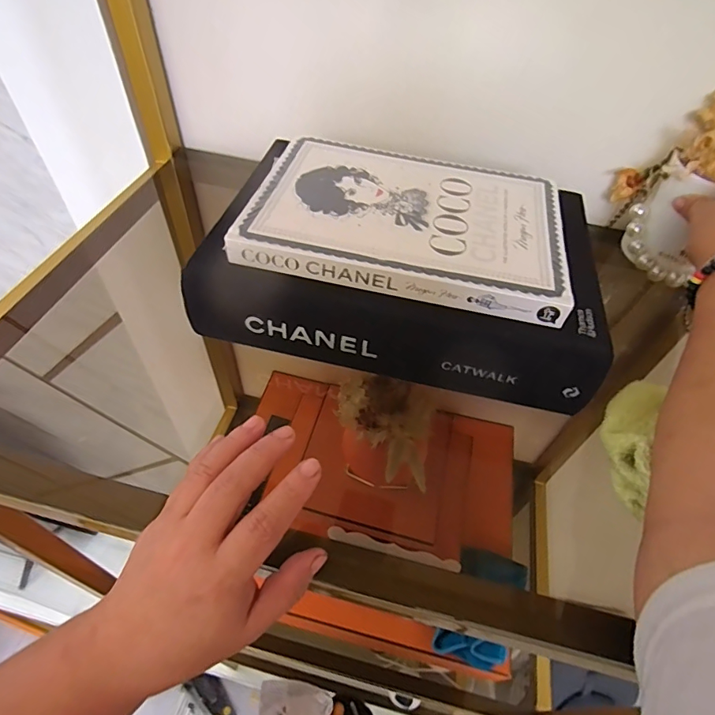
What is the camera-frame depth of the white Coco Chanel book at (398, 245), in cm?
32.8
